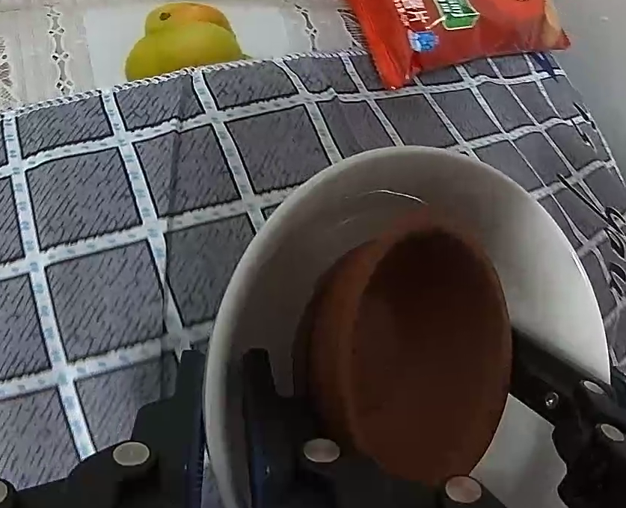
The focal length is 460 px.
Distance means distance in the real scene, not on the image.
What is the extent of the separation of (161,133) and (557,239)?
146 mm

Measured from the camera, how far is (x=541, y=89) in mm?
295

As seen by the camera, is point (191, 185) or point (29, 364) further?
point (191, 185)

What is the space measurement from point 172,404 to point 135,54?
154 millimetres

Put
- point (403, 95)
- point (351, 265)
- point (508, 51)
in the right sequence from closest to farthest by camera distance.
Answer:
point (351, 265), point (403, 95), point (508, 51)

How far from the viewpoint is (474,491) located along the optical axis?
0.070 m

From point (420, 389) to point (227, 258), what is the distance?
79 millimetres

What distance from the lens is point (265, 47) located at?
0.204 metres

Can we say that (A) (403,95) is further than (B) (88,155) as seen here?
Yes

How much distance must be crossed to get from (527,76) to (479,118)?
0.092 m

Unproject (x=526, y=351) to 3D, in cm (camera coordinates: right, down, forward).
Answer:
(6.8, 3.0, 13.2)

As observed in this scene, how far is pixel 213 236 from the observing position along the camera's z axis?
0.161 metres

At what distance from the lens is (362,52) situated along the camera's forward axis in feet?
0.748

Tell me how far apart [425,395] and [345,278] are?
0.181 ft

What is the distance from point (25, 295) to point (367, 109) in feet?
0.554

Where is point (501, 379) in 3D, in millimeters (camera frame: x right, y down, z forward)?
(58, 37, 126)

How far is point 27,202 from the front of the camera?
139mm

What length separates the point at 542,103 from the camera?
287 mm

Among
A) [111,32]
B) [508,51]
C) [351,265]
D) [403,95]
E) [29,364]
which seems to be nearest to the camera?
[351,265]

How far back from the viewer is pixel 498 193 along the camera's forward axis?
0.431ft

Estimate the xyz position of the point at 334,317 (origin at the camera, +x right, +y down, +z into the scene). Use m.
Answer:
(0.005, 0.013, 0.095)

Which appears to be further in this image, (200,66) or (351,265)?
(200,66)

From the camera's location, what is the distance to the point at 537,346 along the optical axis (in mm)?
131
